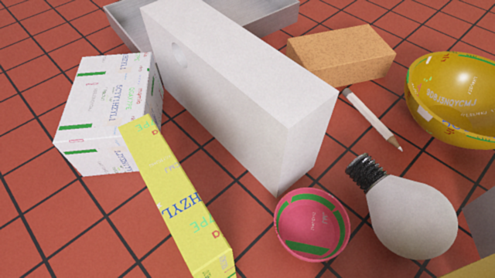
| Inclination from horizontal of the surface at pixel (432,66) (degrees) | 68° |
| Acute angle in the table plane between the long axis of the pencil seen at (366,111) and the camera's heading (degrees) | 25° |
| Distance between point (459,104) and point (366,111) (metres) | 0.10 meters |
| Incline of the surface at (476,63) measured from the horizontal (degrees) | 79° |
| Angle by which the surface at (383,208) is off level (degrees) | 63° |
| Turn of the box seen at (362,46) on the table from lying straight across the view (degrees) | 16° |
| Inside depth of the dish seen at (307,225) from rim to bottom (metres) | 0.02 meters |
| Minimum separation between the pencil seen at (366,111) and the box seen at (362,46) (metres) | 0.01 meters |
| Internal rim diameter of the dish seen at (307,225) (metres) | 0.06 meters |
